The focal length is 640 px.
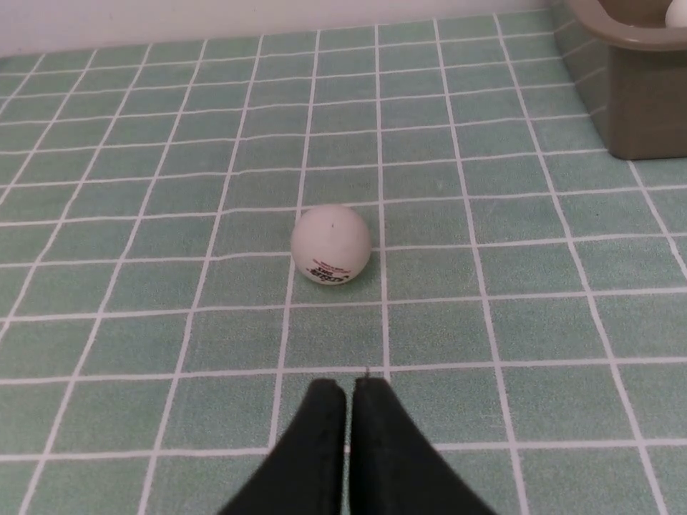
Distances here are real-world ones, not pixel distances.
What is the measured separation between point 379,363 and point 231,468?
0.08 meters

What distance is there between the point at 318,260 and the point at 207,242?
89 millimetres

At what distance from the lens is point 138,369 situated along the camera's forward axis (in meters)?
0.30

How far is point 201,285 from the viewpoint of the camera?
0.34m

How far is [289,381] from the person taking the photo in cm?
29.3

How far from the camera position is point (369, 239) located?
0.32 m

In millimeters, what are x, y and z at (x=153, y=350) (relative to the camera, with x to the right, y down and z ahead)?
(-92, 45, 313)

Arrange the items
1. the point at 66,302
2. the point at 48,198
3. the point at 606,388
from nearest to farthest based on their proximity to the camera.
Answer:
the point at 606,388, the point at 66,302, the point at 48,198

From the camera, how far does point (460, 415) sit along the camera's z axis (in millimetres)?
273

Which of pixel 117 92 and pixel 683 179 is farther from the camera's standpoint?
pixel 117 92

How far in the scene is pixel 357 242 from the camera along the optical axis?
0.31m

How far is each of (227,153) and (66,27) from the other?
25.2cm

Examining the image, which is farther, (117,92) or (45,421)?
(117,92)

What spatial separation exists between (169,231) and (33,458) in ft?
0.49

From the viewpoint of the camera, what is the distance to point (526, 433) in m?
0.26

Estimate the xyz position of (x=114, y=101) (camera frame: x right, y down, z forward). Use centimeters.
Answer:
(-17.8, -12.1, 50.3)

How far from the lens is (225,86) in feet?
1.66

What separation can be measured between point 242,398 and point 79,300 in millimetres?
117

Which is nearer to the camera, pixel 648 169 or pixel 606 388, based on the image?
pixel 606 388

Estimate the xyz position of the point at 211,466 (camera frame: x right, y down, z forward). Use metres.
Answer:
(-0.054, 0.086, 0.264)

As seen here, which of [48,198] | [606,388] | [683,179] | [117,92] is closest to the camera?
[606,388]

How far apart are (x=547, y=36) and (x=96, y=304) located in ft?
1.31

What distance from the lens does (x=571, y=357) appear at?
0.29m
